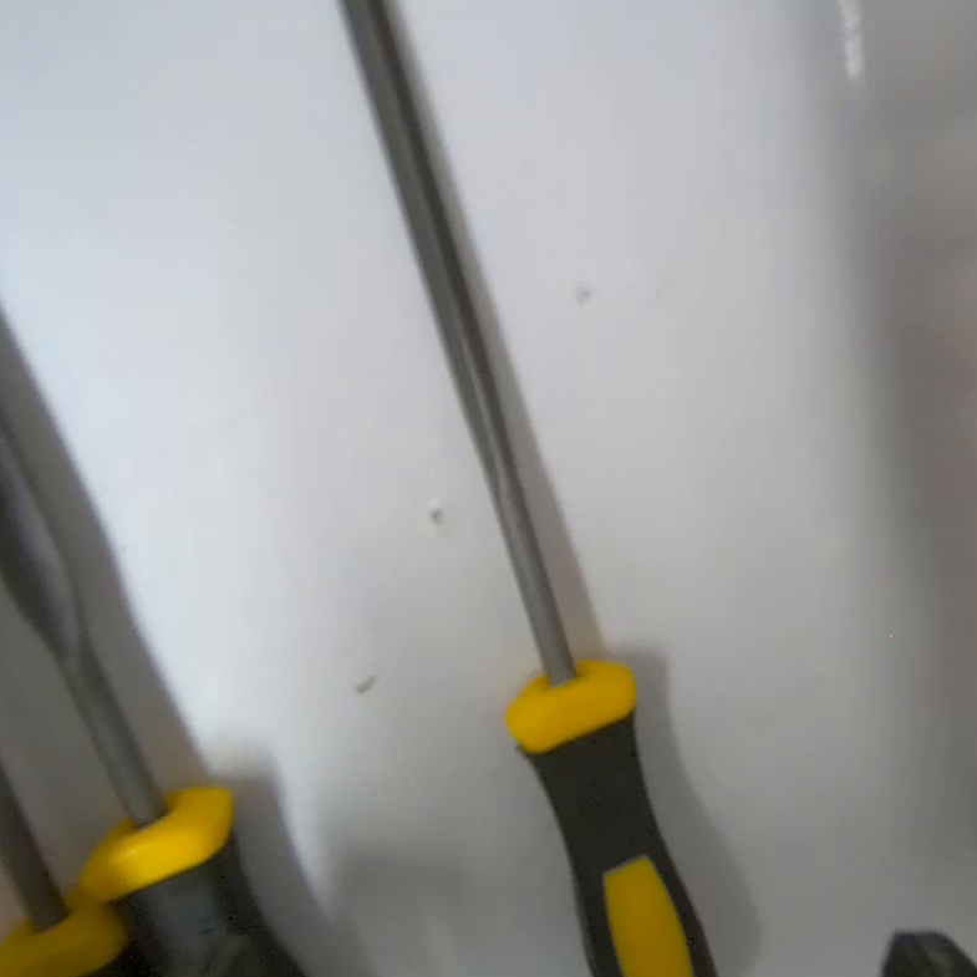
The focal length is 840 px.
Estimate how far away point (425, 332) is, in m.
0.098
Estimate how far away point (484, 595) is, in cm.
10.6
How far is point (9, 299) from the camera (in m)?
0.090
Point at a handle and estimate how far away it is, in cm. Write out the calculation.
Position in the image: (645, 945)
Endpoints: (581, 914), (681, 881)
Size in pixels = √((681 - 581)² + (914 - 881)²) = 105 px
True size ≈ 1.4 cm
Distance from the camera = focal length × true size / size in pixels = 840 × 1.4 / 105 = 11.2 cm
